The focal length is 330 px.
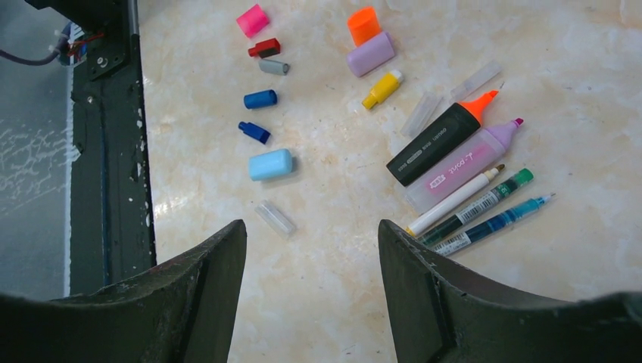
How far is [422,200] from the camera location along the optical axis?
0.245 meters

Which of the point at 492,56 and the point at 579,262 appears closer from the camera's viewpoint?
the point at 579,262

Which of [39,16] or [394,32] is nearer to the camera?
[394,32]

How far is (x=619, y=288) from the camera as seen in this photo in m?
0.202

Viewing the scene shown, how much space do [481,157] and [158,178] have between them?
0.326m

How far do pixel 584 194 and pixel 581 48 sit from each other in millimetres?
113

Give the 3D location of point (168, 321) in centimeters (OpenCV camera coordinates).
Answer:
(-3.3, 3.0, 7.0)

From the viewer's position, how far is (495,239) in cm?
23.3

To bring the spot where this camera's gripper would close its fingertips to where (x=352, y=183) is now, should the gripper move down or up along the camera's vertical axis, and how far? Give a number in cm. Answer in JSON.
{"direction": "up", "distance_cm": 2.1}

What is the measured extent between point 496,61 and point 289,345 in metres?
0.285

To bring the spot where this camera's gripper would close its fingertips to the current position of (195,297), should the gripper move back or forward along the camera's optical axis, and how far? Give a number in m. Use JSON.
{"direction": "back", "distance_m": 0.063}

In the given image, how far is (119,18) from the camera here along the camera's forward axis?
1.473 feet

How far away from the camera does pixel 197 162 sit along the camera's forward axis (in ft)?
1.152

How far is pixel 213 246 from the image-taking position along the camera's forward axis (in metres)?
0.109

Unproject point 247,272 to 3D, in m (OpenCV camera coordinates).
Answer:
(-0.067, 0.081, 0.298)

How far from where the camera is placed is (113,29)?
447mm

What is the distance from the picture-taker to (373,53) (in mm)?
286

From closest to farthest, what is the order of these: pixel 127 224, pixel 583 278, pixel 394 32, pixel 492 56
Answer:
1. pixel 583 278
2. pixel 492 56
3. pixel 394 32
4. pixel 127 224

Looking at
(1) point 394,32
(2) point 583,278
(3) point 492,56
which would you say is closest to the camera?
(2) point 583,278

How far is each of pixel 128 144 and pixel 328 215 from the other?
27.5 centimetres

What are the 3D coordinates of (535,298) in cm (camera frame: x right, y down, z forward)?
(4.5, 2.4, 6.9)

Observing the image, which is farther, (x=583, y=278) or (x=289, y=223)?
(x=289, y=223)

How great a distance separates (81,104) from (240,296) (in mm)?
359

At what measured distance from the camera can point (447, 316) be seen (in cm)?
7.2

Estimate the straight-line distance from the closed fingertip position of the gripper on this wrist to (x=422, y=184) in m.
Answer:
0.129

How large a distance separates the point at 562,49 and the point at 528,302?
266 millimetres

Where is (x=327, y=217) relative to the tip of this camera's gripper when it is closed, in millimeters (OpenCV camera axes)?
(9, 9, 134)
